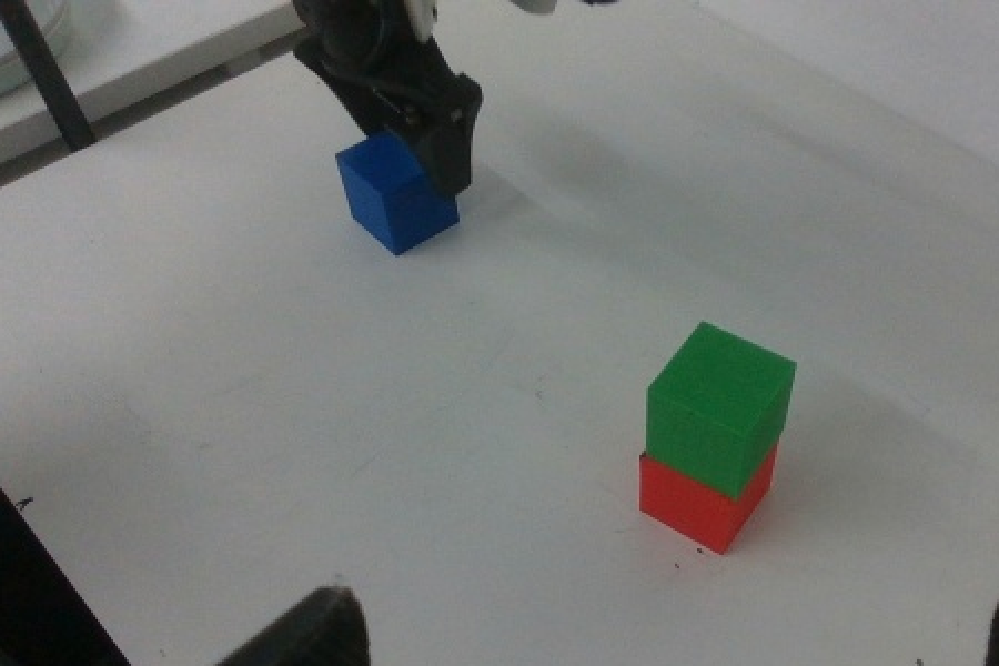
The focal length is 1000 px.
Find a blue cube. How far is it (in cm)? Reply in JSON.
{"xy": [402, 209], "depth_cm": 61.5}
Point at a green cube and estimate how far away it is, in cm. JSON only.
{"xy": [718, 396], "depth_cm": 43.9}
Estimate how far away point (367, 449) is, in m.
0.54
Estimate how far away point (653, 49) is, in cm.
79.7
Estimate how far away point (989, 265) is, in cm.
64.9
